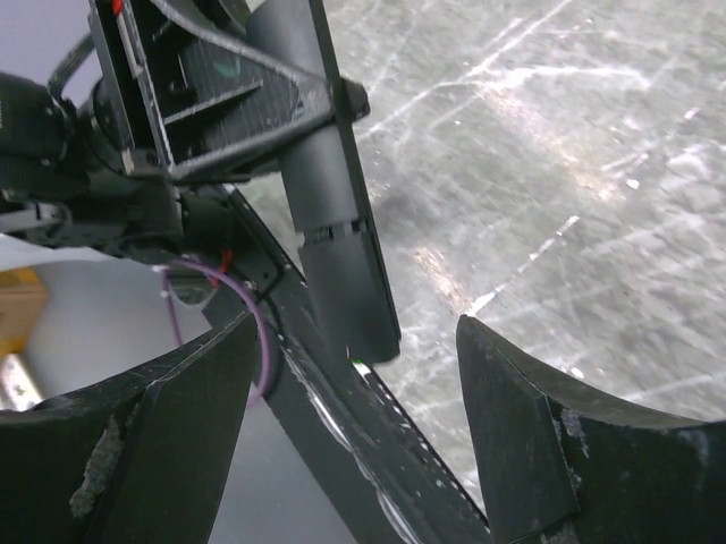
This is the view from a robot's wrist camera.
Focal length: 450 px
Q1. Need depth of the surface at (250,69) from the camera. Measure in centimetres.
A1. approx. 17.9 cm

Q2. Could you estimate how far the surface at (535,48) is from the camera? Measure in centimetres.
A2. approx. 34.7 cm

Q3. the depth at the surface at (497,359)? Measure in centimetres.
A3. approx. 10.2 cm

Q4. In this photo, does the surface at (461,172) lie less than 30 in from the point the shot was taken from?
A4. yes

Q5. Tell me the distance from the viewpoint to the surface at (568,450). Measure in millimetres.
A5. approx. 63 mm

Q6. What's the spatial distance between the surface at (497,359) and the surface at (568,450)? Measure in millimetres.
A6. approx. 39 mm

